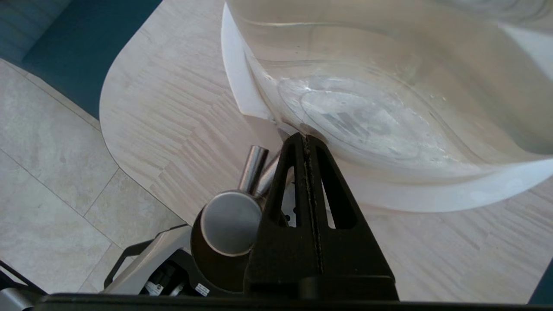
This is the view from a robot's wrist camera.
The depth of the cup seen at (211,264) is 21 cm.
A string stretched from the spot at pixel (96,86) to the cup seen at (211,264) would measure 79 cm.
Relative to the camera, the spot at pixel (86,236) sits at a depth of 120 cm.
